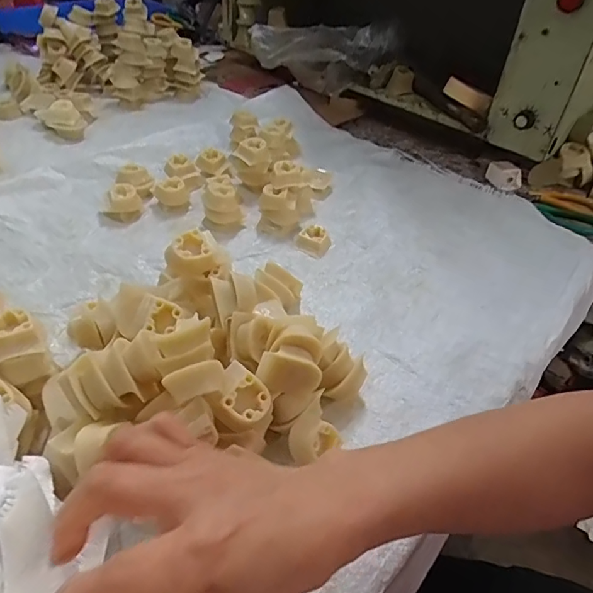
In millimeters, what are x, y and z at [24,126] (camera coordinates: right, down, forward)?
(-424, -265, 750)

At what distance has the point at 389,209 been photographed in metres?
0.640

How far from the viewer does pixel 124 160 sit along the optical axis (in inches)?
25.67

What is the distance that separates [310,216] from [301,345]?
0.302 meters

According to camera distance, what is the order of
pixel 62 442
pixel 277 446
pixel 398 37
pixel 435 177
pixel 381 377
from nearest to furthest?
pixel 62 442 → pixel 277 446 → pixel 381 377 → pixel 435 177 → pixel 398 37

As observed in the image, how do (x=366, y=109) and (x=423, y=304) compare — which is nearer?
(x=423, y=304)

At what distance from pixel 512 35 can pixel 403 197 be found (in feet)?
0.829

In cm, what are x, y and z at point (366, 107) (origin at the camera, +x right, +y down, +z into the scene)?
(12.7, -34.1, 86.9)

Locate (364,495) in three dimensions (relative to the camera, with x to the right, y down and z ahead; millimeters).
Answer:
(32, 95, 230)

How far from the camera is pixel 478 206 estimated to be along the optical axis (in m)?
0.672

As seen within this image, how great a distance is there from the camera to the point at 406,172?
2.404 feet

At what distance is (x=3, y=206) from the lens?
567mm

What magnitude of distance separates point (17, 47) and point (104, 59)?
0.260 meters

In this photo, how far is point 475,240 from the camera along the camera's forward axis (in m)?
0.609

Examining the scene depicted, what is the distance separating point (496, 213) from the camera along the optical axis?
657mm

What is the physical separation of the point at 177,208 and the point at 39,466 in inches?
14.84

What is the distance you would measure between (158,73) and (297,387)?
0.746m

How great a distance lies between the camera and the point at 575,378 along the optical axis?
4.225ft

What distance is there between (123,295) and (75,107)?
19.64 inches

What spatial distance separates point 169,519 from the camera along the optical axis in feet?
0.663

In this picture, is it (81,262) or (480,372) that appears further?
(81,262)

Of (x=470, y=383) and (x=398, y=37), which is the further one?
(x=398, y=37)

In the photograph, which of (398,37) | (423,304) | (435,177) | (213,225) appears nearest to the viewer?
(423,304)
